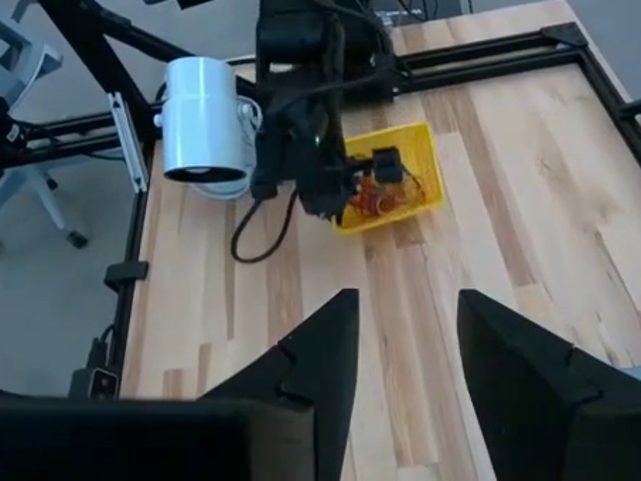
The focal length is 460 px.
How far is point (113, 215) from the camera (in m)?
1.796
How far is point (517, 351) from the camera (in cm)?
7.2
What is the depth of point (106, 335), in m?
0.583
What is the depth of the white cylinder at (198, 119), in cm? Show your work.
Physical span ~ 9.8 cm
Edges: (161, 121), (238, 118)
Span in the image = sqrt((238 - 161)**2 + (121 - 118)**2) = 77 px
Depth = focal length * physical span / span in the image = 460 * 9.8 / 77 = 58.5 cm
